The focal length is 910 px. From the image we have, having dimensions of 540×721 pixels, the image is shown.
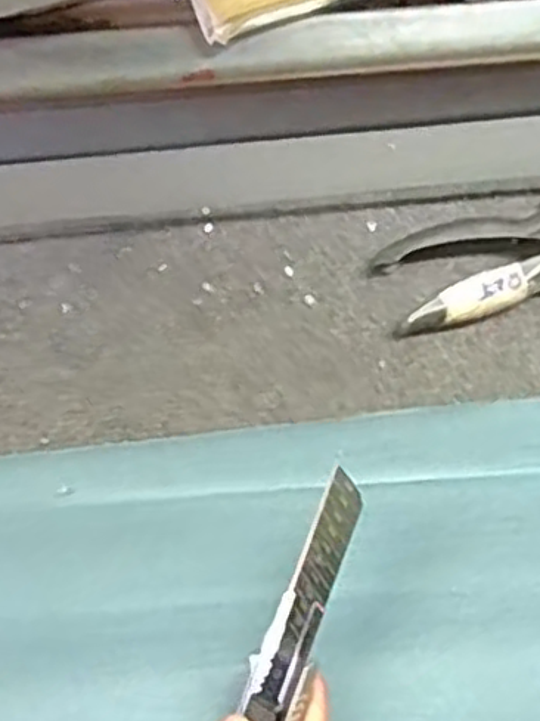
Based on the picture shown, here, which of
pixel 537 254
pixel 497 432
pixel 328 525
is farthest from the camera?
pixel 537 254

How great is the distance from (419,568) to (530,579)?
0.056 meters

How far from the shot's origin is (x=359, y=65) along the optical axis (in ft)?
1.584

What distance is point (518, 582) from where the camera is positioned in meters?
0.443

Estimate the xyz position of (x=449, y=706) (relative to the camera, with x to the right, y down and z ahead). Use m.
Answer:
(0.084, 0.163, 0.434)

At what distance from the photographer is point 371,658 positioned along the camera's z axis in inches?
17.01

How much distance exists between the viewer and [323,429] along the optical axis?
468 millimetres

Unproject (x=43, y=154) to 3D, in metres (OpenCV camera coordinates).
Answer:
(-0.126, -0.115, 0.500)

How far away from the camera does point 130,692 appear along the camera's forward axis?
417mm

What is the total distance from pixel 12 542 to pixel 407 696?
201 mm

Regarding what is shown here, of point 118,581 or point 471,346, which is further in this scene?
point 471,346

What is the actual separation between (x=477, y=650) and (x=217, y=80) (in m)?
0.311

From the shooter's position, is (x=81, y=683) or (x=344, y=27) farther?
(x=344, y=27)

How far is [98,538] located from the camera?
0.432 metres

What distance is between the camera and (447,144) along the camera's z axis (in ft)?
1.737

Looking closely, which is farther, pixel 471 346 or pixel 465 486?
pixel 471 346

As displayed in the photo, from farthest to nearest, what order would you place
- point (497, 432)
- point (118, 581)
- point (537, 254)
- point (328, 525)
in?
point (537, 254) > point (497, 432) > point (118, 581) > point (328, 525)

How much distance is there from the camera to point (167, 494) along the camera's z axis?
1.449 ft

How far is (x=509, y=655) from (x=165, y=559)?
17.0 cm

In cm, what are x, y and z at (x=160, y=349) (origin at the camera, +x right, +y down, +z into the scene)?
(-6.1, -0.6, 49.9)

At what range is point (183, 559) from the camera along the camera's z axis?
1.409 feet

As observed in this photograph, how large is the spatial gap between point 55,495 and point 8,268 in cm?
13.9

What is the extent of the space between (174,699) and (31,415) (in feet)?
0.540
